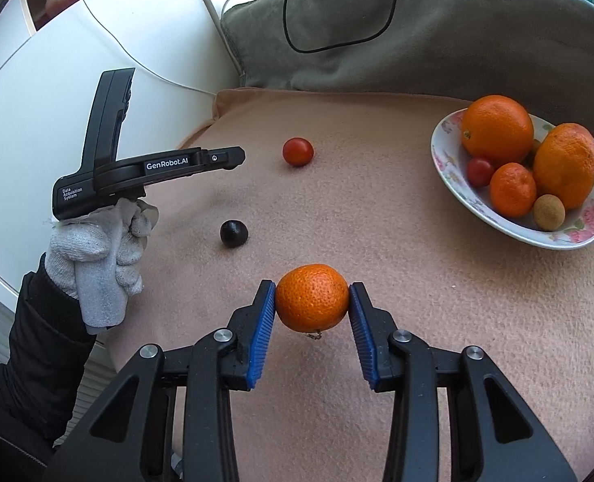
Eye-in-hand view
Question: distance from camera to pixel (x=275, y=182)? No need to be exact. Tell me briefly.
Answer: The z-distance from the camera to pixel (x=275, y=182) is 26 centimeters.

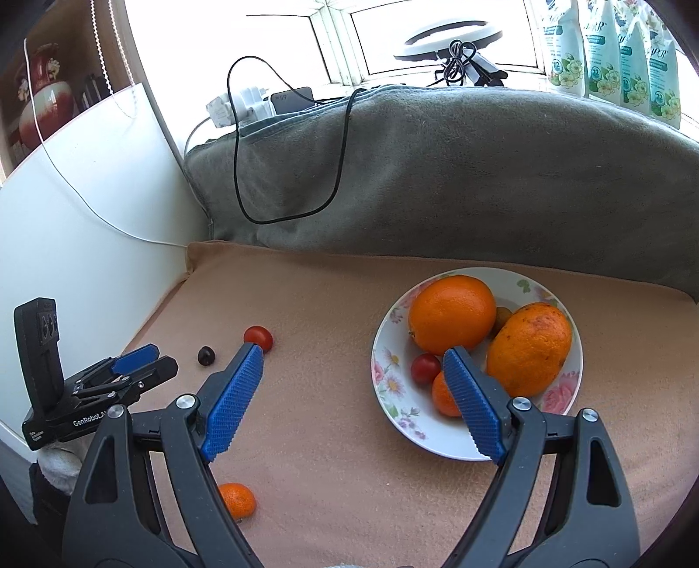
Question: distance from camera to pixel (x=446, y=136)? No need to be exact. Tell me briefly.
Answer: The z-distance from the camera to pixel (x=446, y=136) is 19 centimeters.

